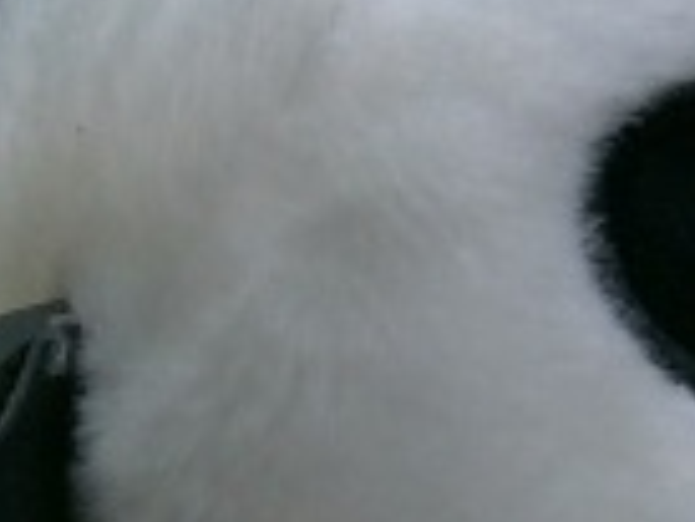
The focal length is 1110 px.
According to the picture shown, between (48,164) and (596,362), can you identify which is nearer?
(596,362)

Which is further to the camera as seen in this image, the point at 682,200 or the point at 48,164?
the point at 48,164

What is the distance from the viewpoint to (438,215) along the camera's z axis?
6.8 centimetres

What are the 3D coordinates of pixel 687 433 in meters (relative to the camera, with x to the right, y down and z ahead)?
(0.020, 0.010, 0.064)

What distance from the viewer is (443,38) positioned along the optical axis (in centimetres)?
6.8

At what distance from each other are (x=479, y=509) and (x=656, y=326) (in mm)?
16

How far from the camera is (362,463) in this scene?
2.75 inches

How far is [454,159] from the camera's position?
68mm

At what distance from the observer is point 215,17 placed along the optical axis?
7.9 centimetres

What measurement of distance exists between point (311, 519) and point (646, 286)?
26 mm

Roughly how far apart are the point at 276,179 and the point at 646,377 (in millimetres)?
27

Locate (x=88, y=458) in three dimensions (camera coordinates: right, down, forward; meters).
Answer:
(-0.018, 0.014, 0.083)

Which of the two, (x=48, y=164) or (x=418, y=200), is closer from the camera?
(x=418, y=200)

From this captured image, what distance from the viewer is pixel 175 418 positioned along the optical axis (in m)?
0.078

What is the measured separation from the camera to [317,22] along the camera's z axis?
7.2cm

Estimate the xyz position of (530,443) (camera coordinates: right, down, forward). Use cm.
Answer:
(1.1, 1.1, 6.5)

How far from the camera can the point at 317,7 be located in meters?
0.073

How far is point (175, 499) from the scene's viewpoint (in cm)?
7.8

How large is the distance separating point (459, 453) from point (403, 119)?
2.1 centimetres

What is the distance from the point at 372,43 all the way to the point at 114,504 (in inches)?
1.47
